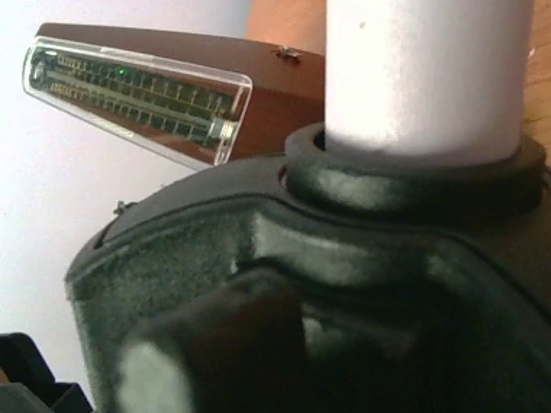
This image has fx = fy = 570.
Find the real distance, not the image one, between the spot at pixel (10, 202) and the spot at pixel (202, 25). In centimetres, please. Use a full sentence.
The straight-line distance between the spot at pixel (10, 202) and the spot at pixel (202, 25) is 34.4 cm.
What distance is the spot at pixel (219, 270) from the camera at, in centimetres? Use a full sentence.
The estimated depth of the spot at pixel (219, 270) from the camera is 7.3 cm.
From the spot at pixel (166, 93), how far is the spot at pixel (213, 219), in centimetres? Use a full sentence.
The real-world distance between the spot at pixel (166, 93) and the spot at pixel (213, 219) is approximately 32.1 cm.
For the spot at pixel (202, 25) and the spot at pixel (416, 286), whose distance to the camera is larger? Use a full sentence.
Of the spot at pixel (202, 25) and the spot at pixel (416, 286), the one with the larger depth is the spot at pixel (202, 25).
How far away does the spot at pixel (10, 202) sit from the point where this was shot, in centimetres? Use a full sentence.
The spot at pixel (10, 202) has a depth from the camera of 73.6 cm.
